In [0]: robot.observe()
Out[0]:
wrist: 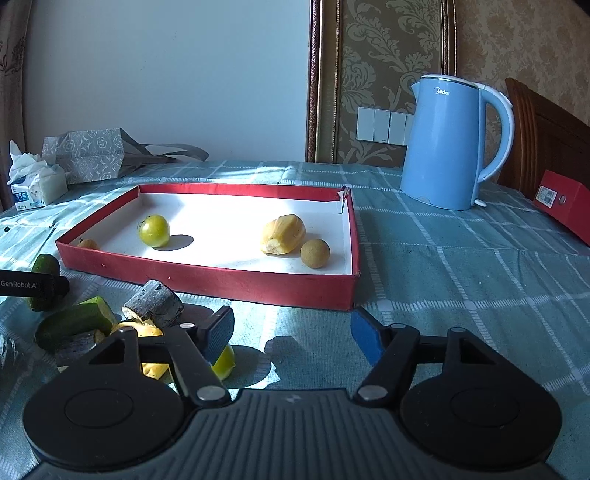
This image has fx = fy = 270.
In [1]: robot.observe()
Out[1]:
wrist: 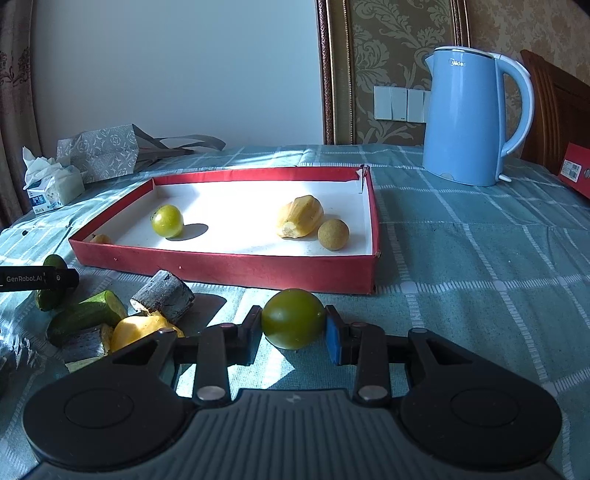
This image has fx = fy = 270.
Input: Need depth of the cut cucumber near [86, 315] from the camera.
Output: about 0.148 meters
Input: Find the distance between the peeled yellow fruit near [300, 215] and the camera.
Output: about 0.253 meters
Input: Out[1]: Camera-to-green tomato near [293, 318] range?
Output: about 0.122 meters
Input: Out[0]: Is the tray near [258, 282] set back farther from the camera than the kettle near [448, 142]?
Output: no
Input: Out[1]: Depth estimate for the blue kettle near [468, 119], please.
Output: about 0.341 meters
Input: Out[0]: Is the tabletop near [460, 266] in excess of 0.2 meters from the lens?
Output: yes
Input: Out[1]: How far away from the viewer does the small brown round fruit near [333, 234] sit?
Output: about 0.230 meters
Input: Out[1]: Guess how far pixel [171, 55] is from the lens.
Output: about 0.640 meters
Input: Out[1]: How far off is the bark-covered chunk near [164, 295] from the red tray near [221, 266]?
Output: about 0.048 meters
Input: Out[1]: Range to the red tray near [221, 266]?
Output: about 0.197 meters
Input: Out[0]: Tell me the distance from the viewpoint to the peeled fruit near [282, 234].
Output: about 0.268 meters
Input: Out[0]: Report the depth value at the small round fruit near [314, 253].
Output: about 0.247 meters
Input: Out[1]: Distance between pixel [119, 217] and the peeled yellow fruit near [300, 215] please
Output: about 0.247 meters
